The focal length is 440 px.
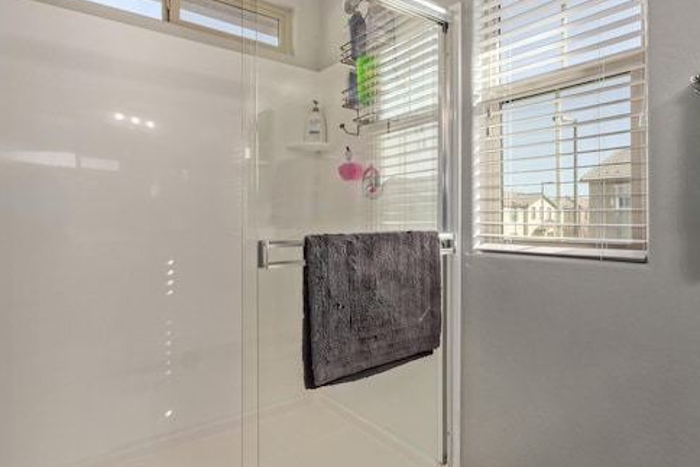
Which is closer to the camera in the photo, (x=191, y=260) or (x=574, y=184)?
(x=574, y=184)

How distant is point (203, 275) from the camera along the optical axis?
2.20 metres

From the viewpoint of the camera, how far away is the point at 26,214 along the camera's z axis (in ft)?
5.95

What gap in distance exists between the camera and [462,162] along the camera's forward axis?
168cm

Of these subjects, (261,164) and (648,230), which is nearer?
(648,230)

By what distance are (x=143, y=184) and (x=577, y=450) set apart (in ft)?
6.45

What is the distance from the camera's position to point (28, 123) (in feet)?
5.86

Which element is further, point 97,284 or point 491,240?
point 97,284

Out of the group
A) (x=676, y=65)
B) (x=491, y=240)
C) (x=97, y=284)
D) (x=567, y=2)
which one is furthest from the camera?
(x=97, y=284)

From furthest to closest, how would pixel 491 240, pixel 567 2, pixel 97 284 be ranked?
pixel 97 284, pixel 491 240, pixel 567 2

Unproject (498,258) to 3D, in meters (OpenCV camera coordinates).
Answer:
(0.54, 0.09, 1.57)

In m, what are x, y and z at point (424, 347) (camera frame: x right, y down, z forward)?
(0.27, 0.40, 1.58)

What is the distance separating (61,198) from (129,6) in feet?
2.86

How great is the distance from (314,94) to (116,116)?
0.96 m

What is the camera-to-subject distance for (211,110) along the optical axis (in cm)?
216

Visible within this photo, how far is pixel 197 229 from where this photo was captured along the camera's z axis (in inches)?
85.2

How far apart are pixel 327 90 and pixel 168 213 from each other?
1004 millimetres

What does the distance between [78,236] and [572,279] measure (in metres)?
1.89

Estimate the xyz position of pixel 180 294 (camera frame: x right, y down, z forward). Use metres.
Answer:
(-0.77, 0.27, 2.14)

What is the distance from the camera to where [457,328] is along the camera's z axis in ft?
5.66

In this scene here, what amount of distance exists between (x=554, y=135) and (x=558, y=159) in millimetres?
85

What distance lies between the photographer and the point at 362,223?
5.06 ft

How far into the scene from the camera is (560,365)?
1395 millimetres
